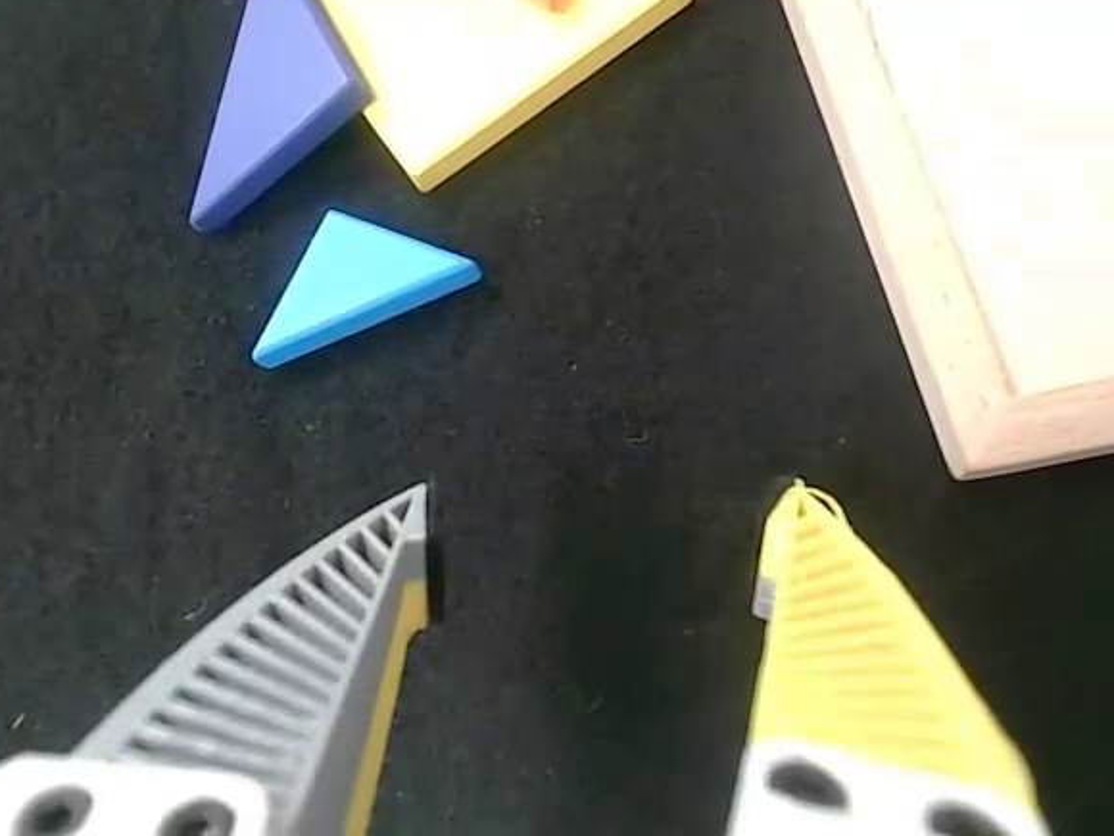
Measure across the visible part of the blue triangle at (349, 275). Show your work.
Physical span ≈ 2.5 cm
Edges: (325, 218), (371, 328)
Apparent span = √((371 − 325)² + (328 − 218)²) = 119 px
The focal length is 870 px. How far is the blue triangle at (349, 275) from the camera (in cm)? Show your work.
Distance = focal length × physical span ÷ apparent span = 870 × 2.5 ÷ 119 = 18.3 cm
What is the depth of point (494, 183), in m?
0.180
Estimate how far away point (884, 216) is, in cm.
15.3
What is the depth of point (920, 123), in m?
0.160
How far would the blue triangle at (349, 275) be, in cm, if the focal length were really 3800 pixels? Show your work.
Distance = focal length × physical span ÷ apparent span = 3800 × 2.5 ÷ 119 = 79.8 cm
